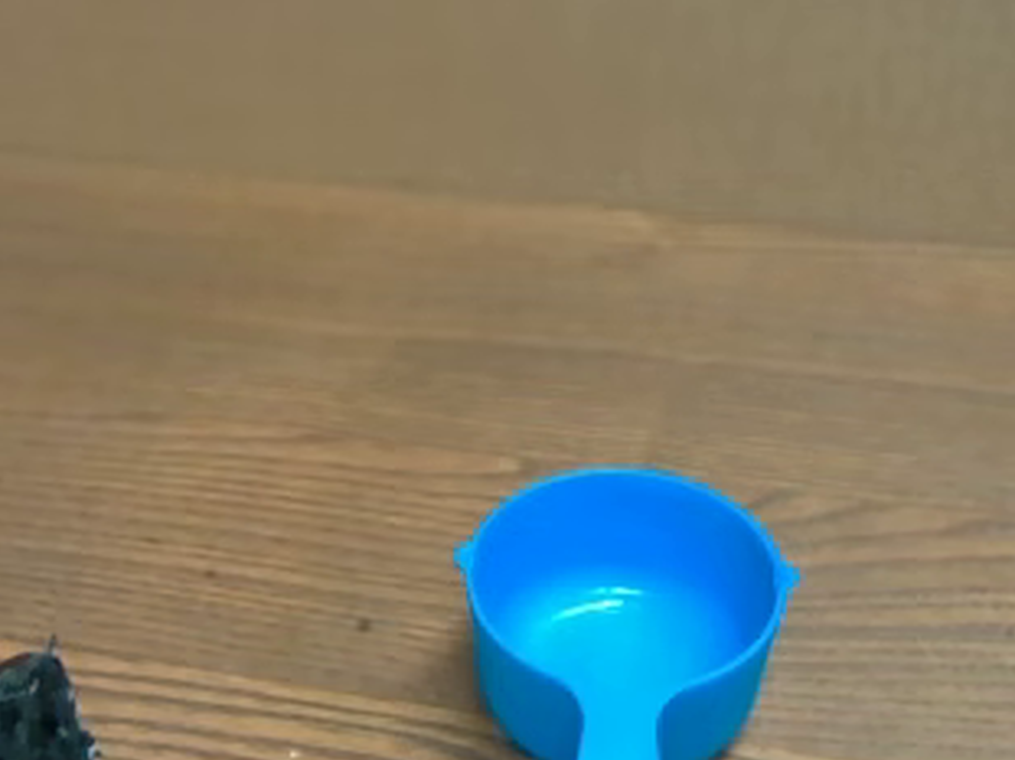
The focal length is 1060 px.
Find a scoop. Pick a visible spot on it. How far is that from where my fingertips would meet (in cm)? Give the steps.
Where the fingertips would meet: at (597, 717), depth ≈ 9.5 cm
Scoop: at (628, 578), depth ≈ 33.6 cm
Forward = object depth - fingertip depth = 33.6 - 9.5 = 24.1 cm
Right of the fingertips ≈ 0.7 cm
Down from the fingertips ≈ 4.1 cm
Straight-line distance = √(forward² + right² + down²) = √(24.1² + 0.7² + 4.1²) = 24.5 cm
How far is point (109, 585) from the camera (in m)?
0.34
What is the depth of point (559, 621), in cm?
32.7
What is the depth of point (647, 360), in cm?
48.0
